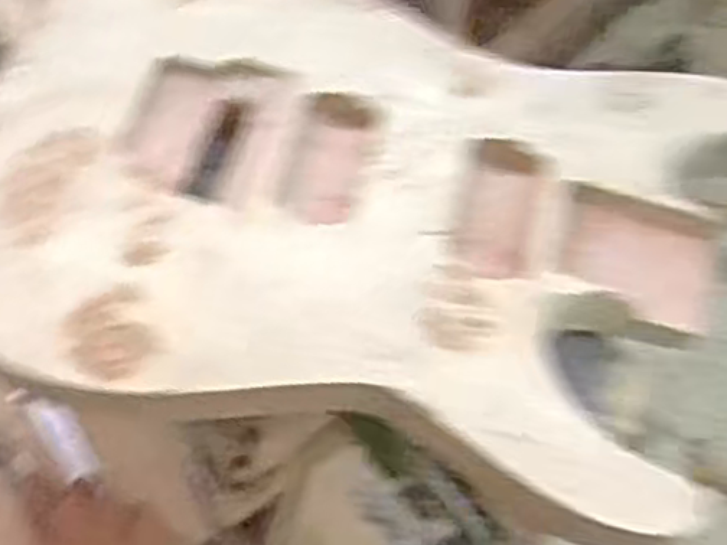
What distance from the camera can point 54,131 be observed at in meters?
0.480

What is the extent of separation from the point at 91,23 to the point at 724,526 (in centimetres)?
123.3

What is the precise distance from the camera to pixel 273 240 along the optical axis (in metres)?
0.468

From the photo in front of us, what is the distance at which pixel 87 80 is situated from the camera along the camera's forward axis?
1.631 ft

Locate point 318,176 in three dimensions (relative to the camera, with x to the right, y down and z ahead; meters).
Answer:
(-0.024, -0.048, 0.490)

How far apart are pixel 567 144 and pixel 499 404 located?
0.144 meters

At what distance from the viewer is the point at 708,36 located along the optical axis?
6.565 ft

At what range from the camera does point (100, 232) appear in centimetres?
45.8

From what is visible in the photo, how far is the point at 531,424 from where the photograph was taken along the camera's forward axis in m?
0.472

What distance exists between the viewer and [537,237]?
496mm

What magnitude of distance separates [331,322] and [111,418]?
32.5 cm

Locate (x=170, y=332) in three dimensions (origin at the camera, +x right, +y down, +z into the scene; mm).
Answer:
(-88, 27, 443)

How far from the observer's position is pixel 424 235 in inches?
19.11

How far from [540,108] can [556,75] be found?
29mm

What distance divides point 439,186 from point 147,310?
15.8 cm

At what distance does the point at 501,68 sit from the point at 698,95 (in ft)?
0.343

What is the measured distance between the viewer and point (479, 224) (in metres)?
0.500

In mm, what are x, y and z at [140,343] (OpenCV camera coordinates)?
(-101, 32, 440)
